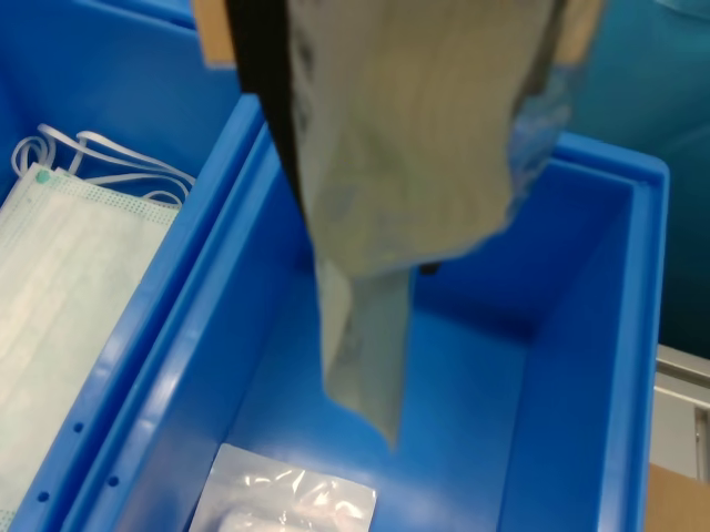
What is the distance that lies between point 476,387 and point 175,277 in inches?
7.35

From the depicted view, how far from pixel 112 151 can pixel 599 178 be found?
24.8 centimetres

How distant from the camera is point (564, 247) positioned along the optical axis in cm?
31.5

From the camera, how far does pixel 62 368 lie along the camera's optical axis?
1.049ft

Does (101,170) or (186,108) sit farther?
(101,170)

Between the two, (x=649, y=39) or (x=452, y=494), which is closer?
(x=452, y=494)

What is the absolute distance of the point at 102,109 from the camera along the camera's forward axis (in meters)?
0.35

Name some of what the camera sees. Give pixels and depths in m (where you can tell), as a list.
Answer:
- bin (577, 333): 0.291 m
- cotton packet (409, 187)

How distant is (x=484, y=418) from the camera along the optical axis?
35.0cm

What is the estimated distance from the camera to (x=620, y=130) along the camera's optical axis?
457mm

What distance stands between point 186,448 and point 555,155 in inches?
7.20

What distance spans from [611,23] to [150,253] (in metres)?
0.29

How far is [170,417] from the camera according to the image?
216 mm

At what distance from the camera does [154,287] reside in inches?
8.96

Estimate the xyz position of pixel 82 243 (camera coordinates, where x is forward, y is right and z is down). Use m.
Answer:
(0.356, -0.142, -0.011)

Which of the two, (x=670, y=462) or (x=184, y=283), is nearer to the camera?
(x=184, y=283)

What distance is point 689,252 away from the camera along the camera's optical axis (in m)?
0.52

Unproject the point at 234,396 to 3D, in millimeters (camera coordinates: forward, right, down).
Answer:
(314, -57, 60)
